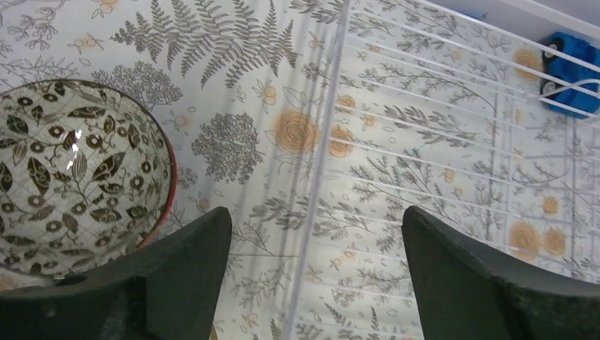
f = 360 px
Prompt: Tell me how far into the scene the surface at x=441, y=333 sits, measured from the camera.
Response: 4.1 in

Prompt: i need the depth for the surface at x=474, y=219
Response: 13.9 in

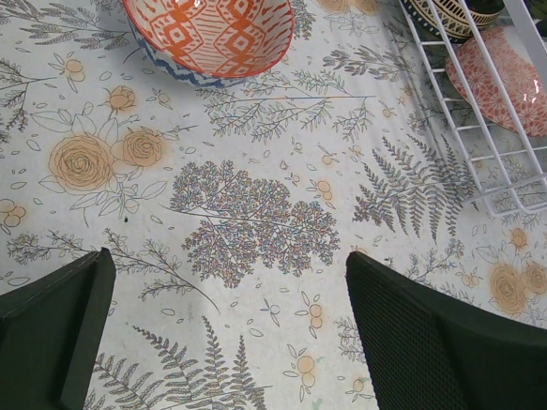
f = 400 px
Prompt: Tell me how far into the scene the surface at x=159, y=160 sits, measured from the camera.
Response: 10.6 in

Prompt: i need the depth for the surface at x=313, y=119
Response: 13.4 in

